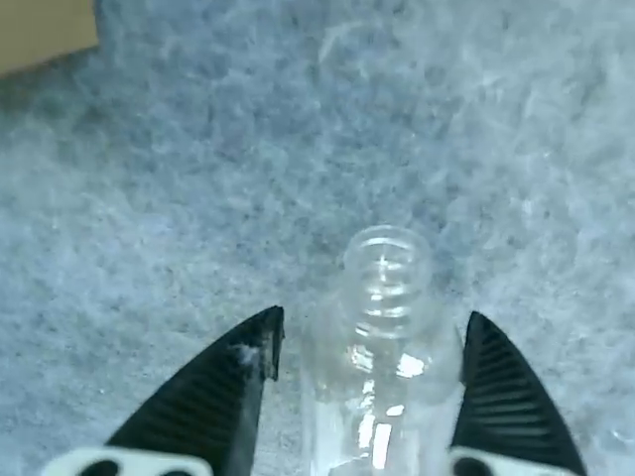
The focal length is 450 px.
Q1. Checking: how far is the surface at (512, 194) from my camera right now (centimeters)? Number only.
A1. 10.9

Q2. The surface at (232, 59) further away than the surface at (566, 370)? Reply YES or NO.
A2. NO.

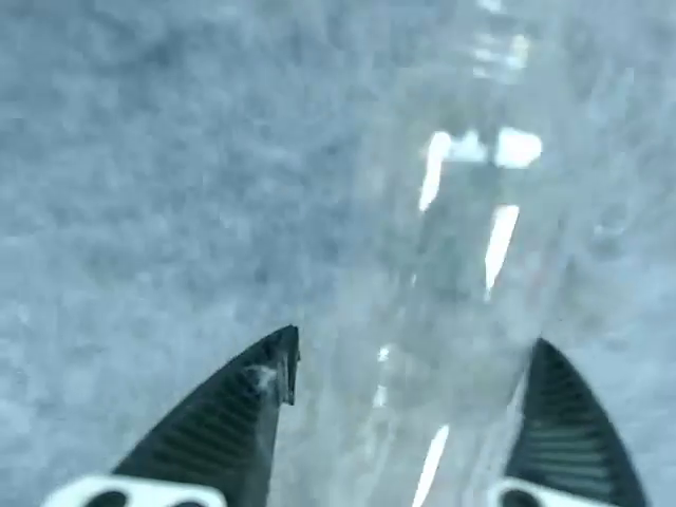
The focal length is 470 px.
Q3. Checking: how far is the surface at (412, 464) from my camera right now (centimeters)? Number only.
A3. 15.2

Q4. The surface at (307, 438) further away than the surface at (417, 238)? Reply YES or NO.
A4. YES.

